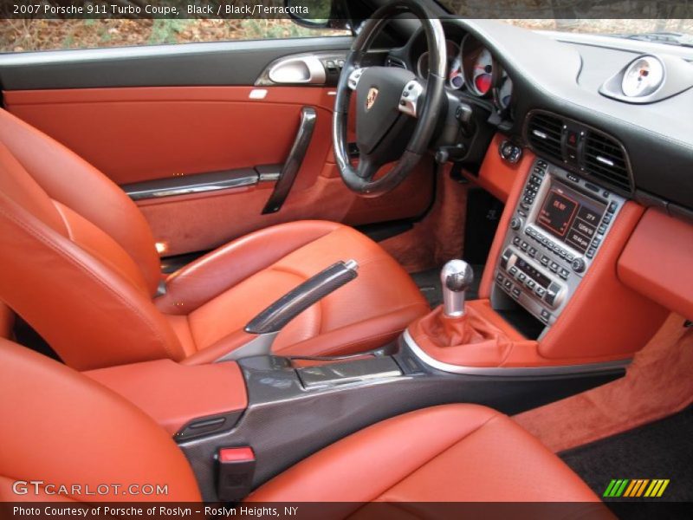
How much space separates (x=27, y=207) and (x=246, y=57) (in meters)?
1.04

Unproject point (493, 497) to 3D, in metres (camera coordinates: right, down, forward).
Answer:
(0.21, 0.34, 0.93)

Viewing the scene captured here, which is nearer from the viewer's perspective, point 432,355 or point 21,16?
point 432,355

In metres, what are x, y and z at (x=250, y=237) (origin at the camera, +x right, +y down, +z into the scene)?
(-0.24, -0.06, 1.64)

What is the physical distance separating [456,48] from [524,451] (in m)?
1.06

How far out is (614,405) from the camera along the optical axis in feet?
4.88

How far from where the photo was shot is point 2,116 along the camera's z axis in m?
1.24

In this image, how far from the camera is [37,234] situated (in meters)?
0.84

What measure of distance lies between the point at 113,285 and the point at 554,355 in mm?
859

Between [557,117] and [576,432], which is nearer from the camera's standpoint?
[557,117]

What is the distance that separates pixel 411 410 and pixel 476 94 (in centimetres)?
82

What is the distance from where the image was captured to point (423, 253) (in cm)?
224

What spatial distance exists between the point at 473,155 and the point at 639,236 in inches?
20.5

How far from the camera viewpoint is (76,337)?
0.94m

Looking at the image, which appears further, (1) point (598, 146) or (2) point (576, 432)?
(2) point (576, 432)

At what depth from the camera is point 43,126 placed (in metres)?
1.70

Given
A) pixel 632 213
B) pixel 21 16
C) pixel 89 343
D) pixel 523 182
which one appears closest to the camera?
pixel 89 343

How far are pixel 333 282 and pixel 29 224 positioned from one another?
1.89 feet

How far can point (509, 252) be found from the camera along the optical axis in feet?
4.68

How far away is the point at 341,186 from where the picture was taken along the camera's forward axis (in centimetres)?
207

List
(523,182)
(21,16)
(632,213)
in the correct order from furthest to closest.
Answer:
(21,16)
(523,182)
(632,213)

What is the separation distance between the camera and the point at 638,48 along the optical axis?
4.68 ft

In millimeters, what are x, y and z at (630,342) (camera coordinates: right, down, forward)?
(601, 175, 1358)
